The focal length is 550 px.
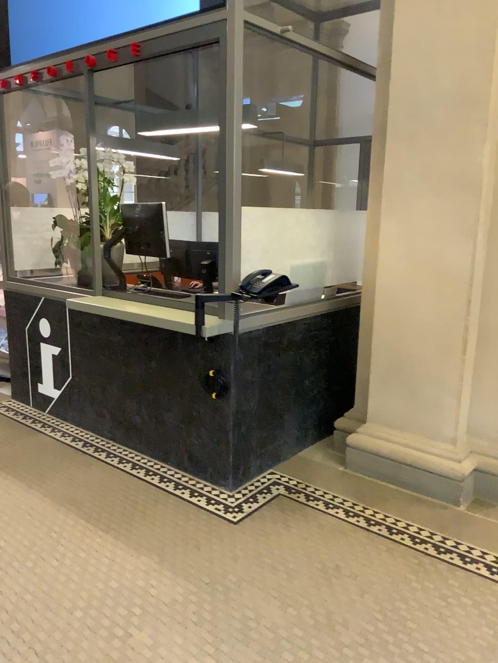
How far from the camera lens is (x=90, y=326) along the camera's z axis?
12.4 feet

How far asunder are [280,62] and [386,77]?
76 centimetres

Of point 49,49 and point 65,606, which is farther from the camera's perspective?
point 49,49

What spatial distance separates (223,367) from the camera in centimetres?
302

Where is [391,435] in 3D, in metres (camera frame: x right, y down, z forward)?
(0.84, 0.63, 3.27)

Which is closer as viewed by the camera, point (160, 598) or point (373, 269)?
point (160, 598)

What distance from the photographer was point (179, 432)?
3336 mm

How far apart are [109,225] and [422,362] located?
8.19 ft

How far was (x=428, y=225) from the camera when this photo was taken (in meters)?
2.97

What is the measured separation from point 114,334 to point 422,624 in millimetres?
2413

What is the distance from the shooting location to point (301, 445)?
3.65 m

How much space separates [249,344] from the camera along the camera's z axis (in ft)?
10.2

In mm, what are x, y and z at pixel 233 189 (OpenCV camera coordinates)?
(-85, -720, 2826)

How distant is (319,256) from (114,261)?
158 centimetres

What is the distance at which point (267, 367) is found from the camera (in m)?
3.27

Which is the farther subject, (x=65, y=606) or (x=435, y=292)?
(x=435, y=292)

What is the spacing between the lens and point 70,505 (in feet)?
9.65

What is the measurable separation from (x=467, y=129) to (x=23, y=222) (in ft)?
10.9

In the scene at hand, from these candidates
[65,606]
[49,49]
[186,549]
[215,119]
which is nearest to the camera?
[65,606]

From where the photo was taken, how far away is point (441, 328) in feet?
9.90

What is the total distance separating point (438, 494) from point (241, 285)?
1620mm

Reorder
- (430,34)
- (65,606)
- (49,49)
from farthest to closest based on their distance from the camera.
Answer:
(49,49)
(430,34)
(65,606)

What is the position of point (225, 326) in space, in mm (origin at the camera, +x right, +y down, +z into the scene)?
(-128, -17, 2904)
